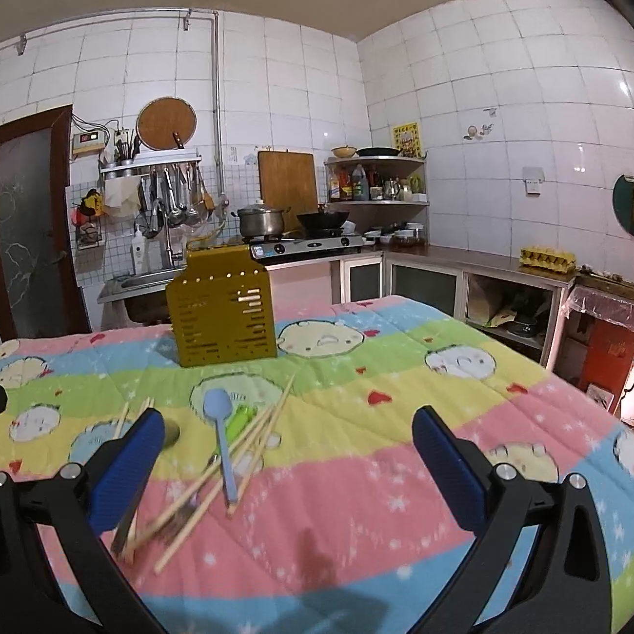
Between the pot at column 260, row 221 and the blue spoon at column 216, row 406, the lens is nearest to the blue spoon.
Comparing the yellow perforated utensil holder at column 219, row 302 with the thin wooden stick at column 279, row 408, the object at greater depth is the yellow perforated utensil holder.
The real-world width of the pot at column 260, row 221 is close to 22.8 centimeters.
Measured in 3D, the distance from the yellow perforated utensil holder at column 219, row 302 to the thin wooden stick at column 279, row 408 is 17.9 centimeters.
